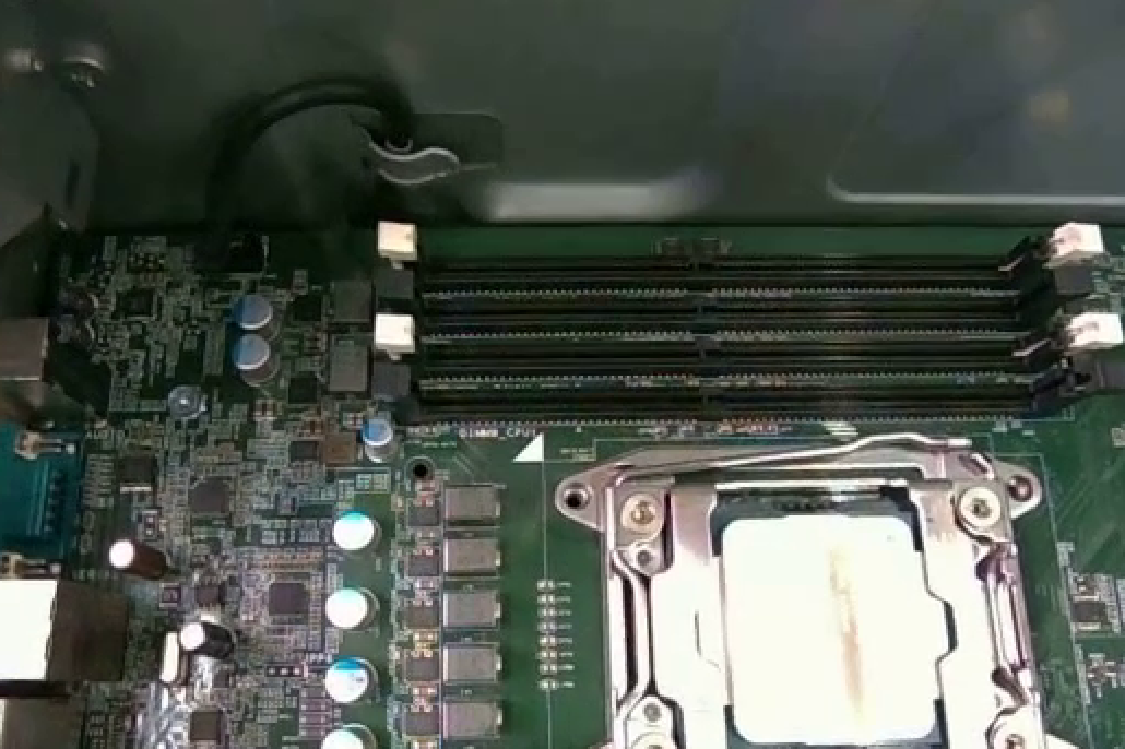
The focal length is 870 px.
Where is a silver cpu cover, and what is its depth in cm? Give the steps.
Position in the image: (822, 662)
Endpoints: (610, 648), (1026, 624)
Size in pixels = √((1026 − 610)² + (648 − 624)²) = 417 px
Real size ≈ 8.3 cm
Depth = focal length × real size / size in pixels = 870 × 8.3 / 417 = 17.3 cm
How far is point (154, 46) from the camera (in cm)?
14.3
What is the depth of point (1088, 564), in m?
0.180
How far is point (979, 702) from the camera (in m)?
0.165
